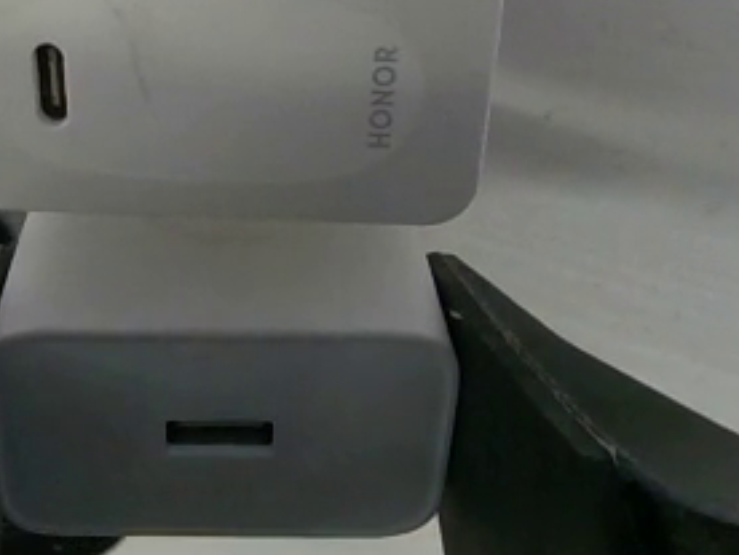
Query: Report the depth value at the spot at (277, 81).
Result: roughly 3.9in
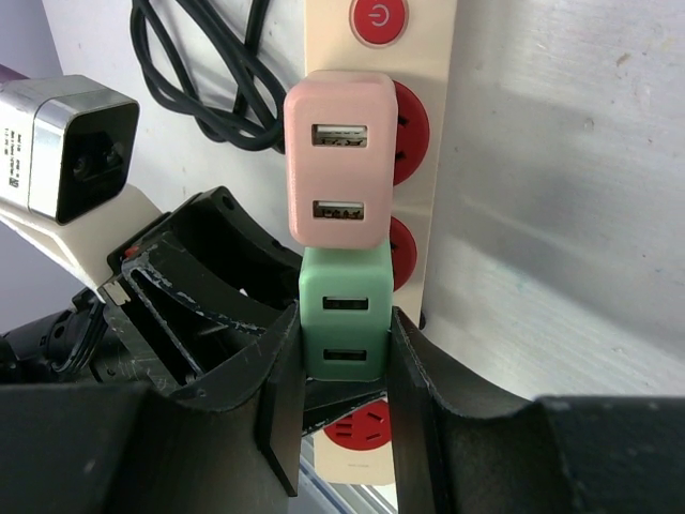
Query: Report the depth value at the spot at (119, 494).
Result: roughly 1.2in
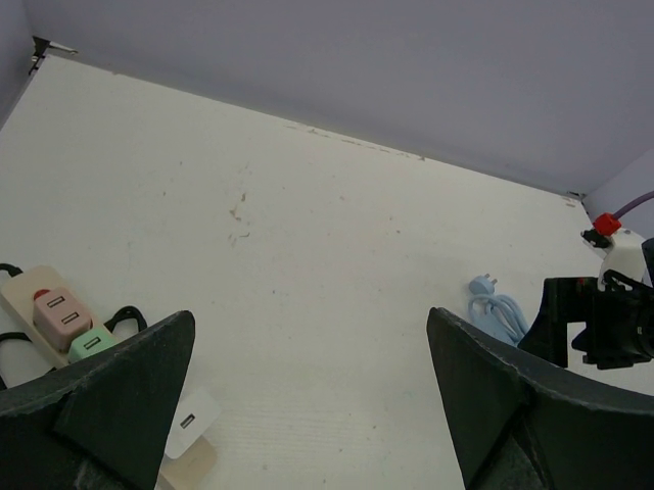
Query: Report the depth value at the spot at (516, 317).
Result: roughly 23.8in
